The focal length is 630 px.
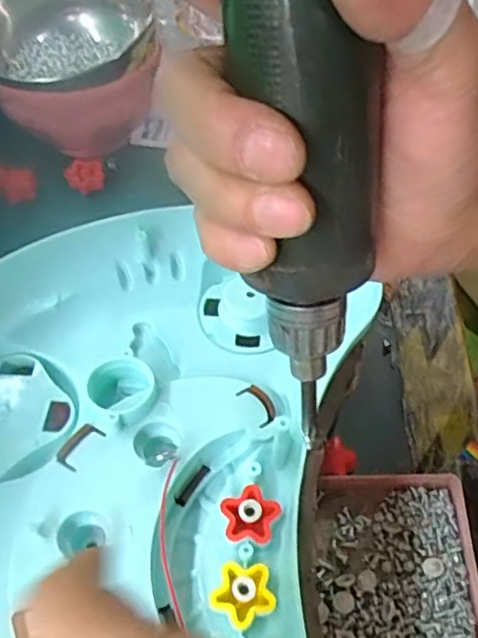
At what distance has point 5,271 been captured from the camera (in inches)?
12.41

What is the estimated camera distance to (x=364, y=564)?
290 mm

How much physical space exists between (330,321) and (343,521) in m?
0.148

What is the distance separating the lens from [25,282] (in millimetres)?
320

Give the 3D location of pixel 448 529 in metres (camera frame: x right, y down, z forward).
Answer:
(0.102, 0.103, 0.294)

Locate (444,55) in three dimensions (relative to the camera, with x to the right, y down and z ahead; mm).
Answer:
(51, -64, 157)

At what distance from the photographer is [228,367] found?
31.2 cm

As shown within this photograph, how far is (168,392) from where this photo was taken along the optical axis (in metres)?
0.300

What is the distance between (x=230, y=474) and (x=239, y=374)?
4.9 cm

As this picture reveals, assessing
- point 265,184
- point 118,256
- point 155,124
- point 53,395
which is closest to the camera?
point 265,184

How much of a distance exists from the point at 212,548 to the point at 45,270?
0.521 feet

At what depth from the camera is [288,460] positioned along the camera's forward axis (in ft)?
0.930

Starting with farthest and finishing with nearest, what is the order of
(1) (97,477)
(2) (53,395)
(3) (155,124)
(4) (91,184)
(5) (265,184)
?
(3) (155,124)
(4) (91,184)
(2) (53,395)
(1) (97,477)
(5) (265,184)

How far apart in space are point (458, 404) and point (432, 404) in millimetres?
15

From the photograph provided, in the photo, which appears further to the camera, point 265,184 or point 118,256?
point 118,256

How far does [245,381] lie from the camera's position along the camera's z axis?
303 millimetres

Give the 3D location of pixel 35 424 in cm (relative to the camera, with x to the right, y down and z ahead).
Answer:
(-9.4, 4.9, 29.7)

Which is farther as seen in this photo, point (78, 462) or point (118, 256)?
point (118, 256)

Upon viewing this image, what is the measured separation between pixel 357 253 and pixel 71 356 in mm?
192

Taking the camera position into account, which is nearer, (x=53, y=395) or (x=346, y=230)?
(x=346, y=230)

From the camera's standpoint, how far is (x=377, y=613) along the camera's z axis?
27.4 centimetres

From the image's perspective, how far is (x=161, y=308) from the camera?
1.114 ft

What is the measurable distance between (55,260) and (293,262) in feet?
0.600
